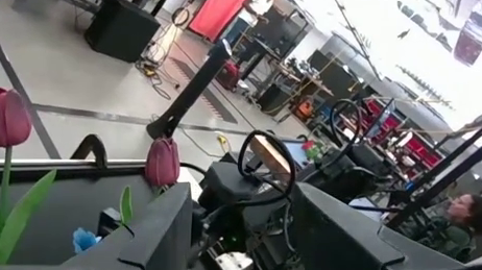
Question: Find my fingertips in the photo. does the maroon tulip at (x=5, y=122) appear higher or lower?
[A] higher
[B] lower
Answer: A

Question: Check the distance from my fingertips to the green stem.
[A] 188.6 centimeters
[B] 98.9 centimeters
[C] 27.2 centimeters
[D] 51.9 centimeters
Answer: C

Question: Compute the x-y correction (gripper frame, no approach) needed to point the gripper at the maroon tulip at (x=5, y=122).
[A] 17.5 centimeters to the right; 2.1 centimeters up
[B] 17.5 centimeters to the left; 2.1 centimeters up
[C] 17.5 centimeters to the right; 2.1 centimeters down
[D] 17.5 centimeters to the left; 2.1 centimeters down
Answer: D

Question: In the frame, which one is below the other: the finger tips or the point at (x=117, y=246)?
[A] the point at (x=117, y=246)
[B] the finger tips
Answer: A

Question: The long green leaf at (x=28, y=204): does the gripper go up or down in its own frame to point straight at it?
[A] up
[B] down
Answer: B

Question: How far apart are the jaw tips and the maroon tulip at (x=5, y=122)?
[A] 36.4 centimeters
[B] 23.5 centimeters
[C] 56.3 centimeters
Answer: B

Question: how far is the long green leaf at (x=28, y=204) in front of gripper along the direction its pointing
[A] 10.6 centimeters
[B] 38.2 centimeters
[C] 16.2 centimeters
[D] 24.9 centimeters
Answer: C

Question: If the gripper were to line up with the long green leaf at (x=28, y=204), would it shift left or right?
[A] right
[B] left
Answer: B

